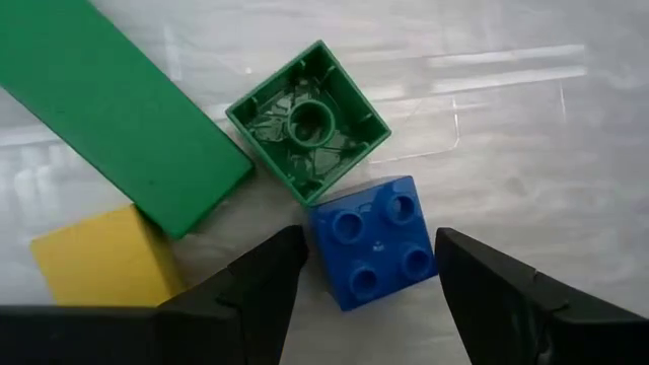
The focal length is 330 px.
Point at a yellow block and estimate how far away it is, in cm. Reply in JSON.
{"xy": [99, 266], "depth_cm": 8.3}
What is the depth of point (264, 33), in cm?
10.7
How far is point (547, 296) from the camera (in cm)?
6.1
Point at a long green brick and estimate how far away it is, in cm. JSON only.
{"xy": [112, 112], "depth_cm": 8.1}
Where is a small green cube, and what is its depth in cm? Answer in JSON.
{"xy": [308, 120], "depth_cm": 9.6}
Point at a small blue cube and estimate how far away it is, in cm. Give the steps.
Position in the image: (374, 241)
Edge pixels: (322, 260), (425, 225)
Span in the image = √((425 - 322)² + (260 - 225)²) = 109 px
Real span ≈ 3.2 cm
Depth = focal length · real span / span in the image = 330 · 3.2 / 109 = 9.7 cm
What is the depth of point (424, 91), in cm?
11.9
